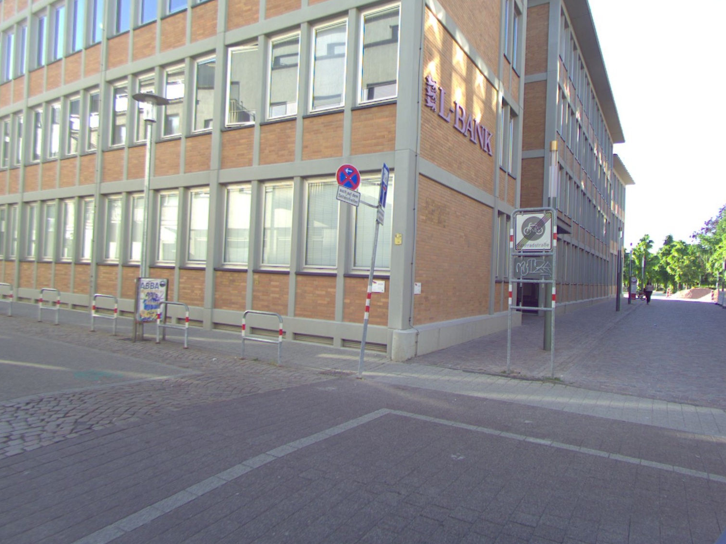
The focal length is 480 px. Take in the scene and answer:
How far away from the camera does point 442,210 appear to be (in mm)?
10315

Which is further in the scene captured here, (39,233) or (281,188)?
(39,233)

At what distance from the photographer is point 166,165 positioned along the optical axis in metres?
12.7

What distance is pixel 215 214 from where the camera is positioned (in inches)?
454

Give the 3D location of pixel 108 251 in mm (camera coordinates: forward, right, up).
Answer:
(14395, -7499, 577)

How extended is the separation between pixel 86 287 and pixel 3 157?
825 centimetres

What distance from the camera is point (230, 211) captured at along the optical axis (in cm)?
1164

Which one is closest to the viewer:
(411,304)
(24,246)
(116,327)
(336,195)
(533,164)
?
(336,195)

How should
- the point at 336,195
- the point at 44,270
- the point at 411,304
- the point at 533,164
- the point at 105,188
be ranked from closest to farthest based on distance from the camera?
the point at 336,195
the point at 411,304
the point at 105,188
the point at 44,270
the point at 533,164

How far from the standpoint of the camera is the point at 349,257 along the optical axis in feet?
31.5

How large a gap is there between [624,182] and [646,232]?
2861cm

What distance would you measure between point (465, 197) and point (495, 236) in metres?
2.50

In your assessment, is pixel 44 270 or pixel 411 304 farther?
pixel 44 270

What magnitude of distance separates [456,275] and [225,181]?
5.86 m

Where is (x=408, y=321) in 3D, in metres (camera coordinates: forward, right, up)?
(8.88, 0.85, -0.89)

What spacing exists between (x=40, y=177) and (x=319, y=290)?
12.4 metres

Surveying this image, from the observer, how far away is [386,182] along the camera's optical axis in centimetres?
756

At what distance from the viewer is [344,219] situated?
31.4 ft

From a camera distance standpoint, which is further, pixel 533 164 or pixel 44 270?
pixel 533 164

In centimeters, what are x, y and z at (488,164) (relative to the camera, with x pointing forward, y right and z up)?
(1280, 340, 279)

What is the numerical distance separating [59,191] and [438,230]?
12699 mm

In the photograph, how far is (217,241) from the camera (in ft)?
37.9

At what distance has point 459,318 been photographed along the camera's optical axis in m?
11.2
